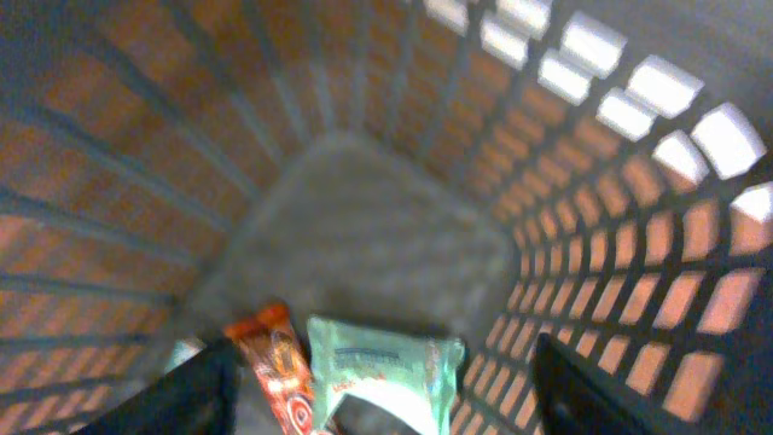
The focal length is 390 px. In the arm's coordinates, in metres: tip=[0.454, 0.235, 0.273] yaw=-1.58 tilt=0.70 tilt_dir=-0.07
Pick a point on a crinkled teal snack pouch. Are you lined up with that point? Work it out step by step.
Crinkled teal snack pouch: at (388, 367)
Spot straight below the gripper: (372, 326)
Gap right in the image ≈ 0.013 m
Gap up in the image ≈ -0.033 m
Image right, in the arm's axes = (cos(yaw), sin(yaw)) = (cos(-1.58), sin(-1.58)) = (-0.009, -1.000)
Image up, in the arm's axes = (-sin(yaw), cos(yaw)) = (1.000, -0.009)
Move = gap right · image right + gap up · image up = 0.013 · (-0.009, -1.000) + (-0.033) · (1.000, -0.009) = (-0.033, -0.013) m
New position = tip + move = (0.454, 0.235) + (-0.033, -0.013) = (0.421, 0.222) m
Distance to move = √((-0.033)² + (-0.013)²) = 0.035 m
Lined up (within 0.02 m)? 0.035 ≥ 0.02, so no
